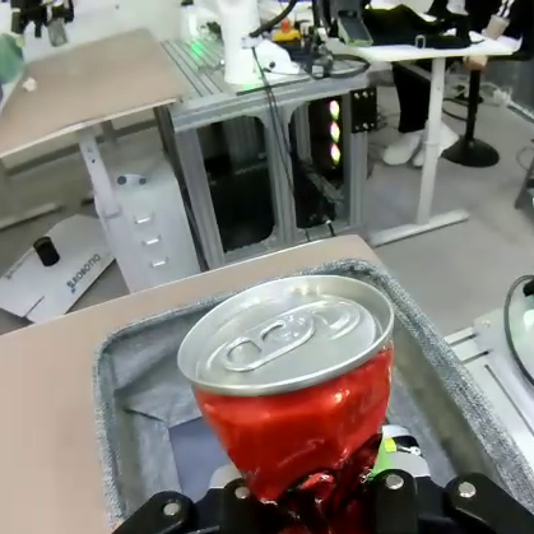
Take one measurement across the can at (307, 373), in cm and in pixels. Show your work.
Real size: about 4.4 cm
Opposite edges: (210, 422), (392, 331)
Size in pixels = sqrt((392 - 210)^2 + (422 - 331)^2) = 203 px
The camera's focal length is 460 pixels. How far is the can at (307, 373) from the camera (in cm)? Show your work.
Distance = focal length * real size / size in pixels = 460 * 4.4 / 203 = 10.0 cm
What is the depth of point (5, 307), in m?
1.623
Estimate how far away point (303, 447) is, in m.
0.091
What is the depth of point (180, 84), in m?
1.170
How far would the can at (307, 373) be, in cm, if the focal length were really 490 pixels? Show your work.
Distance = focal length * real size / size in pixels = 490 * 4.4 / 203 = 10.6 cm
